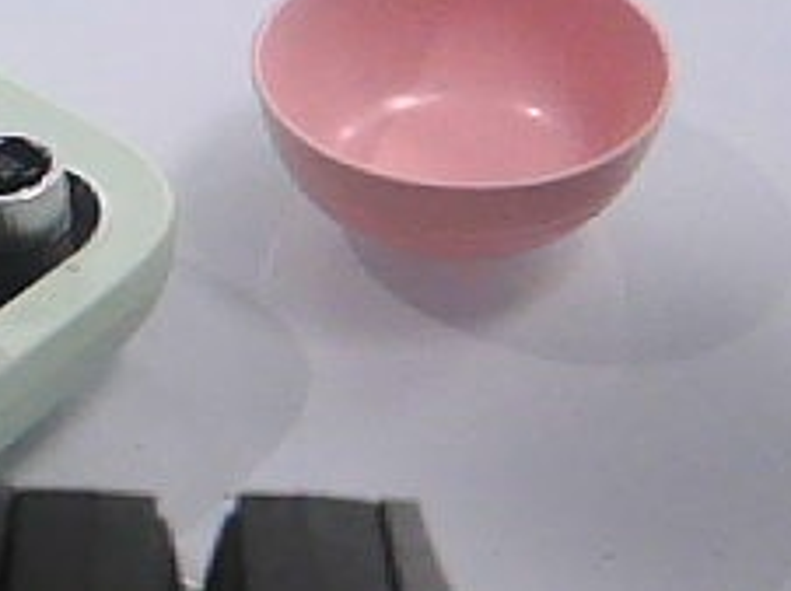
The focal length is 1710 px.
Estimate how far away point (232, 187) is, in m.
0.60
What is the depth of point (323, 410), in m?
0.52
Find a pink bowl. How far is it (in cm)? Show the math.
Location: (463, 96)
Edge pixels: (264, 103), (666, 103)
Size in pixels = 666 − 264 = 402 px
Real size ≈ 12.9 cm
Distance = focal length × real size ÷ size in pixels = 1710 × 12.9 ÷ 402 = 54.9 cm
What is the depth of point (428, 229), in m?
0.53
